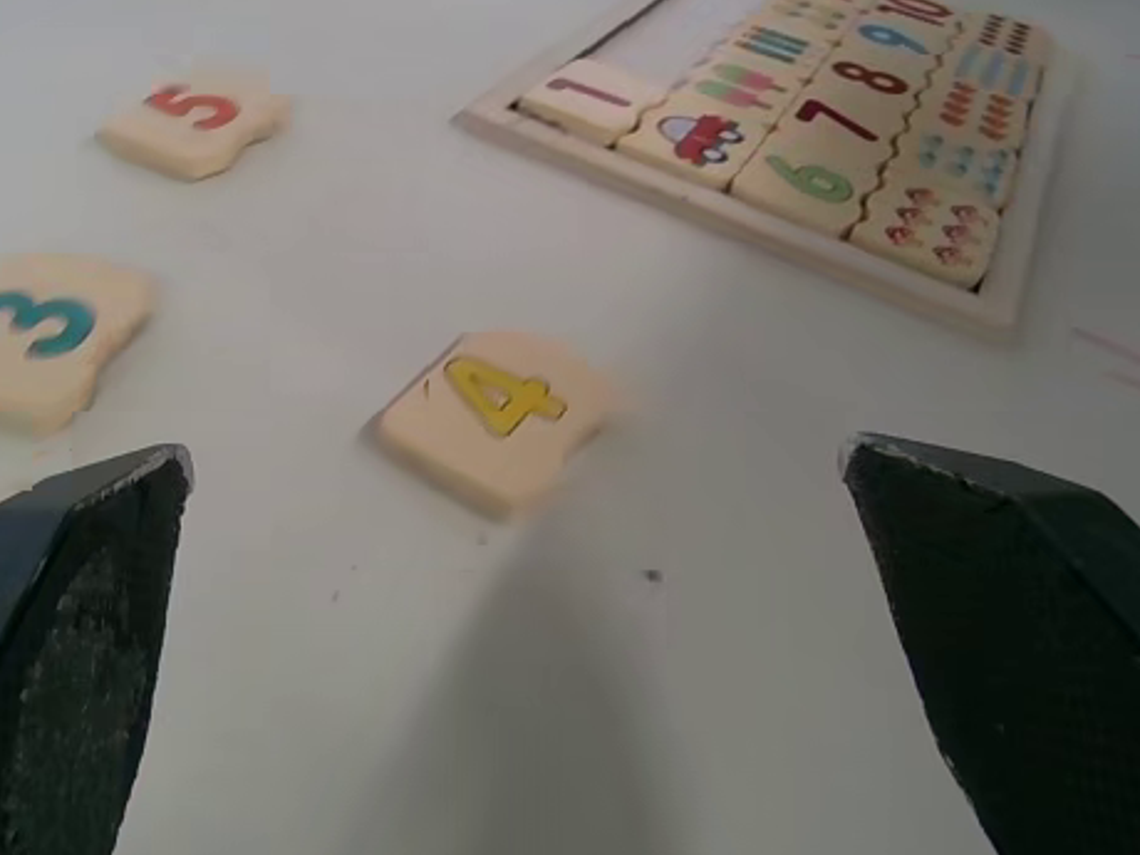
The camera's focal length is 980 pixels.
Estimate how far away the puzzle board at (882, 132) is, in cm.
25.8
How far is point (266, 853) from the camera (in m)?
0.103
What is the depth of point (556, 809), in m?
0.111
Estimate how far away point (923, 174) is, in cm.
23.6
